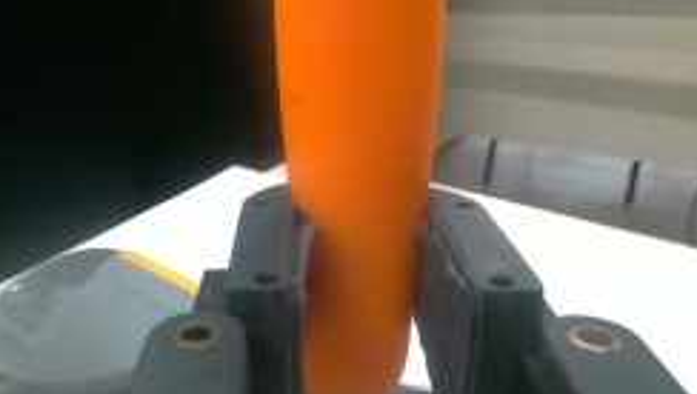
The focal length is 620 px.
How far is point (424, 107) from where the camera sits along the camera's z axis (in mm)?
92

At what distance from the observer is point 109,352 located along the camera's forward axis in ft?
1.296

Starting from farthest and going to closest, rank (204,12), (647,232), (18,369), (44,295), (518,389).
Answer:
(647,232) → (204,12) → (44,295) → (18,369) → (518,389)

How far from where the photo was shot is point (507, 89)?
5.194 feet

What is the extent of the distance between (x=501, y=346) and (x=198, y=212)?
51.5 cm

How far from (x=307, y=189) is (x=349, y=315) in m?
0.022

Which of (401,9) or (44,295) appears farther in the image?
(44,295)

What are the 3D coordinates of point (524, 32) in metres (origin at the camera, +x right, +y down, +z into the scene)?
(0.410, -0.387, 1.495)

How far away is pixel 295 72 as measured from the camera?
0.088 meters

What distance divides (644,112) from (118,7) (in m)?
1.125

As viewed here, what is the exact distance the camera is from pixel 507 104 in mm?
1602

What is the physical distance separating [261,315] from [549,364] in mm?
33

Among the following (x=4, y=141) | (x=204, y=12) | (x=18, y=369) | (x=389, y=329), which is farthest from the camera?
(x=204, y=12)

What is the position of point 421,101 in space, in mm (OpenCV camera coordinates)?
(10, -14, 91)

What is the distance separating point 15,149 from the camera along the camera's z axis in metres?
0.988

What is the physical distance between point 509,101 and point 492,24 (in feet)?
0.645

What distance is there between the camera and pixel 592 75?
143.7 centimetres

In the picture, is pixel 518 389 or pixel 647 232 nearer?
pixel 518 389

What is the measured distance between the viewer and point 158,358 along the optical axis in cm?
6.5

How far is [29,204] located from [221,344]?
1051 millimetres

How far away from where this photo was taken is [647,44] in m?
1.343

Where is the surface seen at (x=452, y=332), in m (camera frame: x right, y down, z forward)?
(0.014, 0.018, 0.084)

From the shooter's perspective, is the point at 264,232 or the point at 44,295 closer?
the point at 264,232
